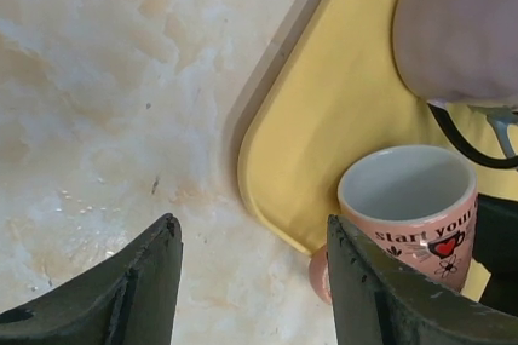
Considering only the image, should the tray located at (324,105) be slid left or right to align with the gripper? left
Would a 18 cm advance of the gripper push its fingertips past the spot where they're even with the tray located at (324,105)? yes
